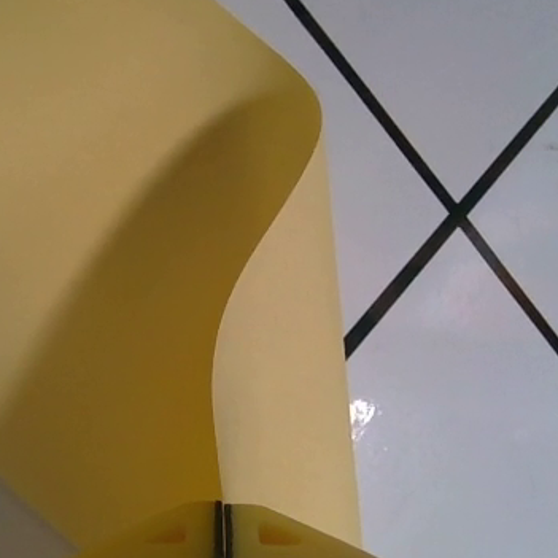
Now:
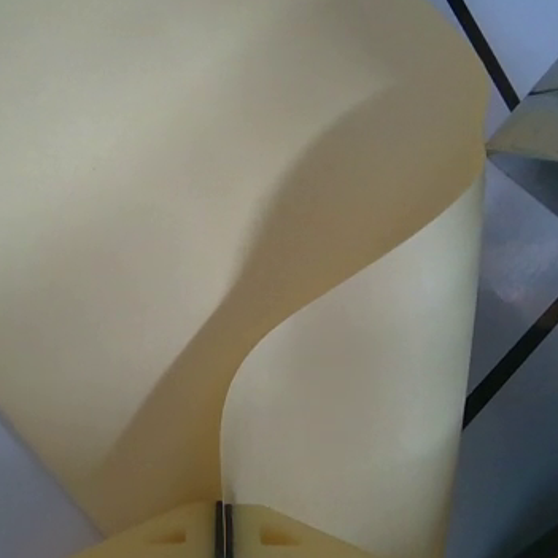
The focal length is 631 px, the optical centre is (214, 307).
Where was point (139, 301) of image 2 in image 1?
[40, 281]
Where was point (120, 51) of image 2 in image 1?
[5, 81]
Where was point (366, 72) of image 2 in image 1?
[223, 76]
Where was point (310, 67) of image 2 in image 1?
[172, 77]
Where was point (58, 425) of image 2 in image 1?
out of view
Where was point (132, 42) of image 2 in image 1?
[15, 73]
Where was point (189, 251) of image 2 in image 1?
[80, 237]
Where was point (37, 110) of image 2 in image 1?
out of view
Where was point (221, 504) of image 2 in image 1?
on the gripper
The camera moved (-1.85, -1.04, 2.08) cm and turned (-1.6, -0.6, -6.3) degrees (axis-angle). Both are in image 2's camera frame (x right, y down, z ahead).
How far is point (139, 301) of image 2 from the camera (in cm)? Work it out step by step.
Match in image 1: (40, 281)
Lens distortion: small
Without the rotation = (40, 281) rotated by (1.6, 0.6, 6.3) degrees = (52, 245)
Parallax in x = 52 − 139 = -87 px
Pixels from centre = 52 − 214 = -162 px
Depth = (focal length × move right − pixels from centre × move ahead) ÷ parallax = (631 × (-1.85) − (-162) × 2.08) ÷ (-87) = (-1167.35 − (-336.96)) ÷ (-87) = -830.39 ÷ (-87) = 9.5 cm
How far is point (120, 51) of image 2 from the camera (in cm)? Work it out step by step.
Match in image 1: (5, 81)
Lens distortion: small
Without the rotation = (5, 81) rotated by (1.6, 0.6, 6.3) degrees = (37, 40)
Parallax in x = 37 − 120 = -83 px
Pixels from centre = 37 − 214 = -177 px
Depth = (focal length × move right − pixels from centre × move ahead) ÷ parallax = (631 × (-1.85) − (-177) × 2.08) ÷ (-83) = (-1167.35 − (-368.16)) ÷ (-83) = -799.19 ÷ (-83) = 9.6 cm
